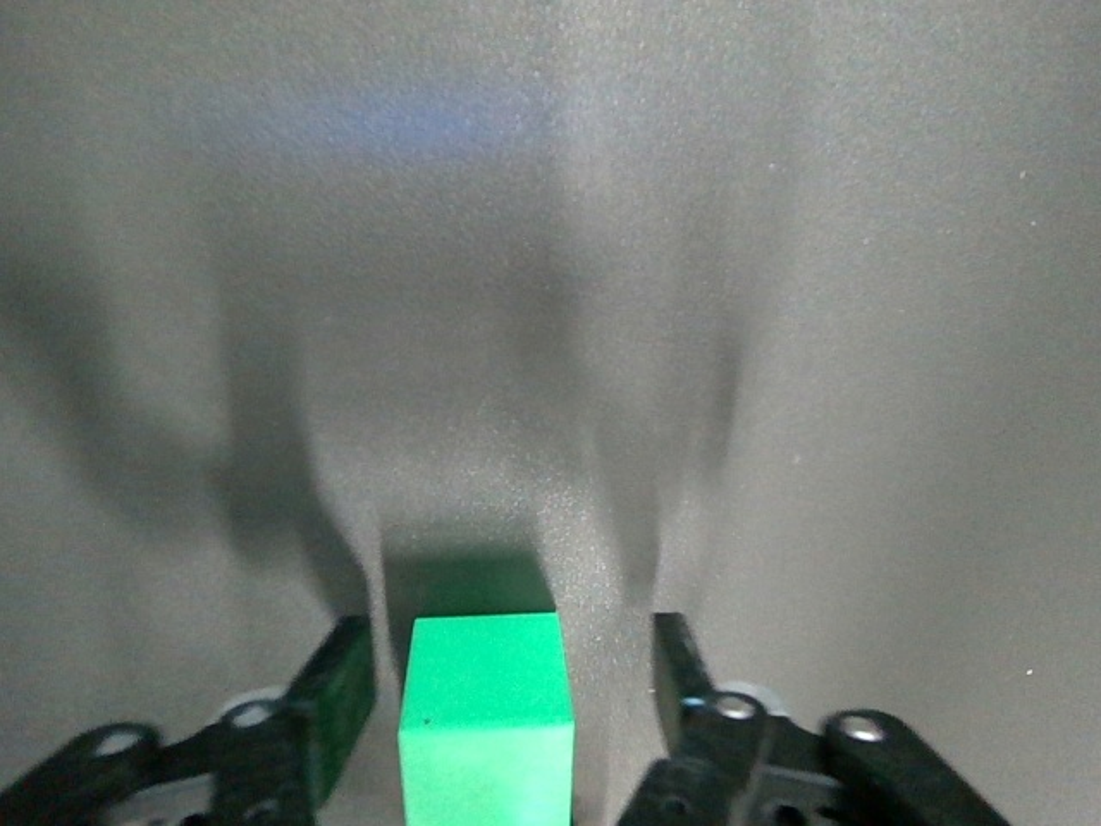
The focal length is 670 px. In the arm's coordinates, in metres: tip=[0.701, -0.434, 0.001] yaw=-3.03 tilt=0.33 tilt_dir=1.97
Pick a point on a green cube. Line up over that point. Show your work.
Green cube: pixel (485, 713)
Spot straight below the gripper: (513, 672)
Error right in the picture ≈ -0.005 m
Error up in the picture ≈ 0.018 m, after correcting for the viewing angle (in raw pixels, the point is below the landing spot)
Picture right, in the arm's axes = (cos(yaw), sin(yaw)) = (cos(-3.03), sin(-3.03)) = (-0.994, -0.111)
Picture up, in the arm's axes = (-sin(yaw), cos(yaw)) = (0.111, -0.994)
Move = error right · picture right + error up · picture up = -0.005 · (-0.994, -0.111) + 0.018 · (0.111, -0.994) = (0.007, -0.017) m
Target = tip + move = (0.701, -0.434) + (0.007, -0.017) = (0.708, -0.451) m
Length of the move = √(0.007² + (-0.017)²) = 0.018 m
Lined up to begin with (within 0.02 m)? 0.018 < 0.02, so yes
